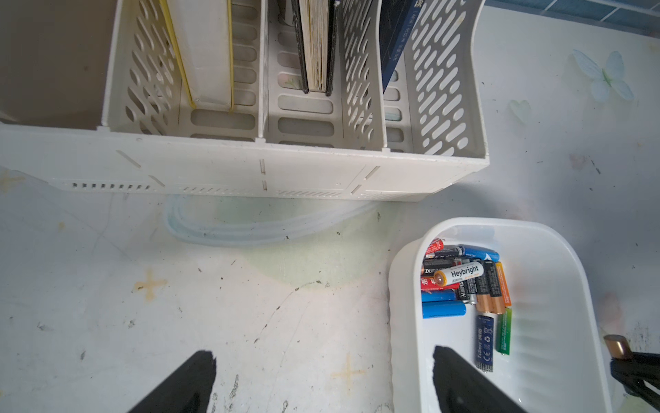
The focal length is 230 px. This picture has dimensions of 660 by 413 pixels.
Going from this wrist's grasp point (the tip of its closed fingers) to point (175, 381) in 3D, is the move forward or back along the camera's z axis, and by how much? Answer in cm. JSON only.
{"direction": "back", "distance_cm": 2.2}

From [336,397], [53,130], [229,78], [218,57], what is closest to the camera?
[53,130]

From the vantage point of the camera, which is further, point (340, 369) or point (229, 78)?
point (340, 369)

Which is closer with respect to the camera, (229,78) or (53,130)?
(53,130)

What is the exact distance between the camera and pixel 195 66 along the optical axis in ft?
0.549

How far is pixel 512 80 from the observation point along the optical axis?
1.024ft

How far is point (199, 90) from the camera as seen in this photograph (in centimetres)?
19.1

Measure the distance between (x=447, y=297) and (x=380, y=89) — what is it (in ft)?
0.620

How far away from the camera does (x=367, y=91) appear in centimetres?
18.4

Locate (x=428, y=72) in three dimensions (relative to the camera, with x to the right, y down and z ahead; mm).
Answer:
(105, -136, 230)

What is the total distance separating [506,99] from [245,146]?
350 millimetres

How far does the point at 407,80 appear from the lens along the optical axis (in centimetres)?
26.6

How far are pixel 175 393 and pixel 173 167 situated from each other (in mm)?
131

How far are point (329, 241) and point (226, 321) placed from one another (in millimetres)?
111

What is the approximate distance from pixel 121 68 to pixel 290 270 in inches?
6.81

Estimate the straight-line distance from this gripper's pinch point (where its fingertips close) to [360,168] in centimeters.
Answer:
11.3

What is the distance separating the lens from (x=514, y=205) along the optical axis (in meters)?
0.276

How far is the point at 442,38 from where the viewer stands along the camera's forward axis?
0.689ft

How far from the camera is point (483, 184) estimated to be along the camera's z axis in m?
0.272

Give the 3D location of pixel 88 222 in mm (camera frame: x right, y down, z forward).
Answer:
(-194, 2, 190)

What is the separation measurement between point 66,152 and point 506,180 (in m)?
0.397

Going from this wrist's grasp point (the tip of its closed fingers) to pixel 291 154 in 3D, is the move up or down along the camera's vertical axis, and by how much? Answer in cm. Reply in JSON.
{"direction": "up", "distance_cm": 8.7}

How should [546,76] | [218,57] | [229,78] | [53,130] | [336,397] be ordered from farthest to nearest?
1. [546,76]
2. [336,397]
3. [229,78]
4. [218,57]
5. [53,130]

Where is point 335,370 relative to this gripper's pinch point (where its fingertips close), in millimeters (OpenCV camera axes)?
(11, 76, 111)

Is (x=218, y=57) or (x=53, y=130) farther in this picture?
(x=218, y=57)

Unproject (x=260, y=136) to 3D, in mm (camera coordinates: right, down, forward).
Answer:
(-38, -46, 137)

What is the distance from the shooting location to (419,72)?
24.5cm
